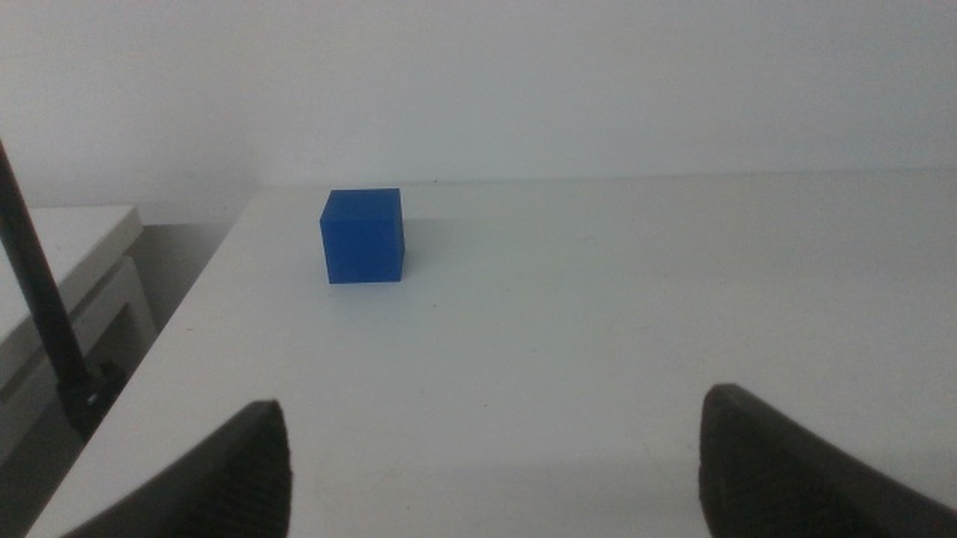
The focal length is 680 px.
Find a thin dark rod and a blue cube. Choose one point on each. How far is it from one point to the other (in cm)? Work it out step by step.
Thin dark rod: pixel (44, 323), depth ~ 45.0 cm
Blue cube: pixel (364, 235), depth ~ 47.1 cm
Offset across the image ~ 21.6 cm
Depth offset = 47.1 - 45.0 = 2.1 cm
Distance = sqrt(offset across the image**2 + depth offset**2) = sqrt(21.6**2 + 2.1**2) = 21.7 cm
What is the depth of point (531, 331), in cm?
43.4
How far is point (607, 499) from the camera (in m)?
0.32
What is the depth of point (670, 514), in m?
0.31
